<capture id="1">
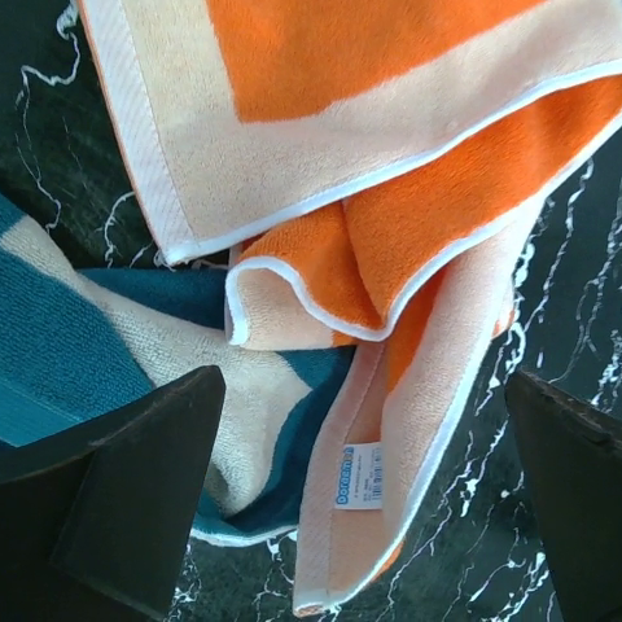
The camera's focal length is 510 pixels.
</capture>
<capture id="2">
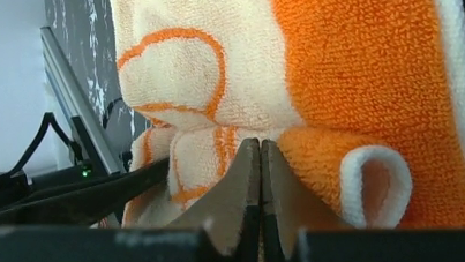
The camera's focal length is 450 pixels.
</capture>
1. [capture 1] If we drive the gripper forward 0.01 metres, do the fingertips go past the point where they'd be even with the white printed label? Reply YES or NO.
NO
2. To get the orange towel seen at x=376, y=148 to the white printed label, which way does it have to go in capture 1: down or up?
Down
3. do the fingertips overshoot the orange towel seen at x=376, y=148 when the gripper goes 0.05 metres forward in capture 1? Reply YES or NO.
NO
